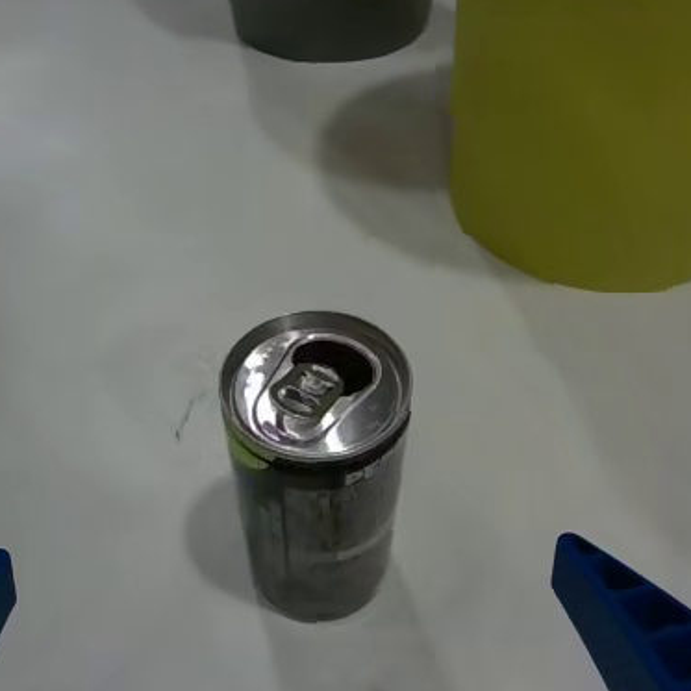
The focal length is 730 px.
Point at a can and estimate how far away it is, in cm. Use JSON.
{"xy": [315, 432], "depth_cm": 18.7}
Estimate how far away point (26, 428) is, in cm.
31.2
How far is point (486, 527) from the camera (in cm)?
27.6
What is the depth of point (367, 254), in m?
0.384
